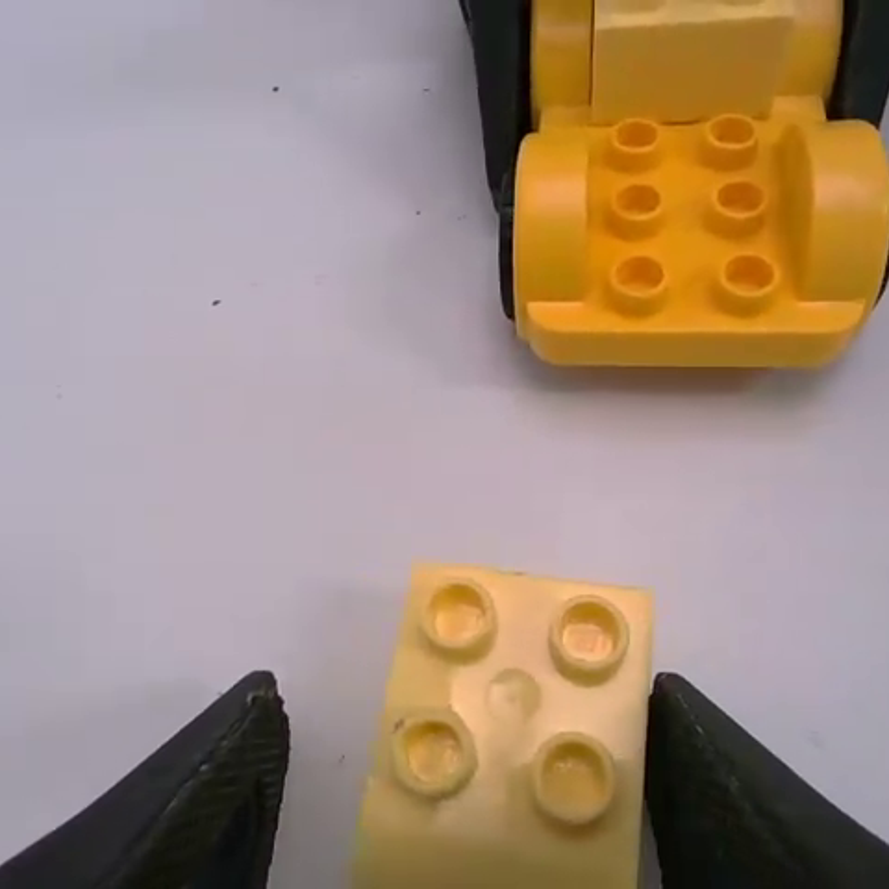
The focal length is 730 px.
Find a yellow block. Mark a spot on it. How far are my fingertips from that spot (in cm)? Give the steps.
Where the fingertips would meet: at (460, 713), depth ≈ 9.5 cm
Yellow block: at (673, 60), depth ≈ 12.1 cm
Ahead = object depth - fingertip depth = 12.1 - 9.5 = 2.6 cm
Right of the fingertips ≈ 3.6 cm
Down from the fingertips ≈ -10.0 cm
Total distance = √(ahead² + right² + down²) = √(2.6² + 3.6² + (-10.0)²) = 10.9 cm
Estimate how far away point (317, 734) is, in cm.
10.8
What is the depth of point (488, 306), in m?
0.143
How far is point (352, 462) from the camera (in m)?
0.130
